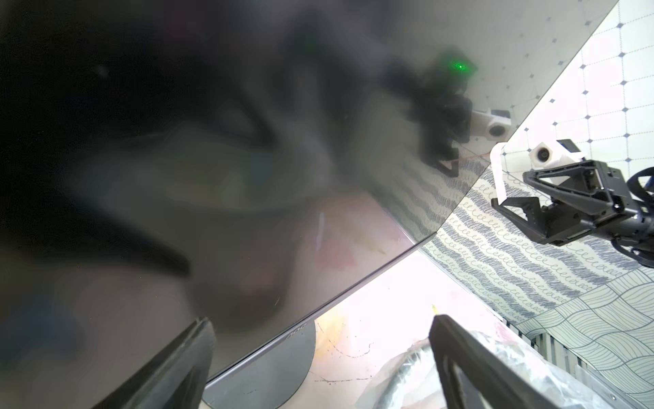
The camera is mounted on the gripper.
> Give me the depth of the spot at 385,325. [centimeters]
44.3
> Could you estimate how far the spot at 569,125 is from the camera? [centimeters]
41.6
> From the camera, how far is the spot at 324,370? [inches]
14.5
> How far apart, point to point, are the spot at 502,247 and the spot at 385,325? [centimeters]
35.7
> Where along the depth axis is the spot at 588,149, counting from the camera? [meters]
0.411
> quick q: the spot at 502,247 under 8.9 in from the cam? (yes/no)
No
